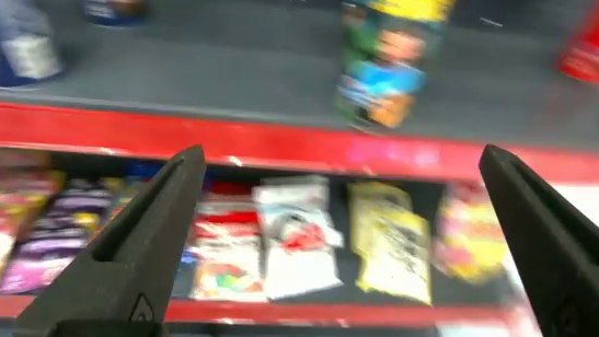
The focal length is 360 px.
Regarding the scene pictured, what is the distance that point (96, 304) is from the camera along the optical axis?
0.07 meters

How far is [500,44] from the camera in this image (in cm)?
56.1

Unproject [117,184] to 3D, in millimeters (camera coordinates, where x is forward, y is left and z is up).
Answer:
(773, 388, -34)

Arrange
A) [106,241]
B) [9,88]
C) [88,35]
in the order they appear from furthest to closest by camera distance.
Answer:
[88,35] > [9,88] > [106,241]

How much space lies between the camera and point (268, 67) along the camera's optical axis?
423 millimetres

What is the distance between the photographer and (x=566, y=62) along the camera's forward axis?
51.2cm

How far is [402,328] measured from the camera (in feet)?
3.40

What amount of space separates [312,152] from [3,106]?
0.29 meters

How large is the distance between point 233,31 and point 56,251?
527 millimetres

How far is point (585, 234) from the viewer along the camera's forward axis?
81 millimetres

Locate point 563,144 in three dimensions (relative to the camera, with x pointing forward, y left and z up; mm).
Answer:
(389, -297, 27)

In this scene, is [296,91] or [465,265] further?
[465,265]

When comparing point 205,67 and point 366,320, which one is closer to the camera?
point 205,67

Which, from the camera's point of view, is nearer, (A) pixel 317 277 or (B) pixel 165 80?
(B) pixel 165 80

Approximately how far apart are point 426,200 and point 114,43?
2.333ft

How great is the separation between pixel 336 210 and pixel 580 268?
2.455ft

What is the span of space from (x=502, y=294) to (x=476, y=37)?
1.714 ft

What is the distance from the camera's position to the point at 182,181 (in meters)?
0.10

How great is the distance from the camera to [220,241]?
2.277ft

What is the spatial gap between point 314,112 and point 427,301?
51.0 cm

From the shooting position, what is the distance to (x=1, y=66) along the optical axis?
32.1 centimetres

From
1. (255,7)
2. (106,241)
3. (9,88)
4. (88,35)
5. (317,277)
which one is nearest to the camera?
(106,241)

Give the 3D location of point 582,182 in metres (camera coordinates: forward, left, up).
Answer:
(0.405, -0.332, -0.016)
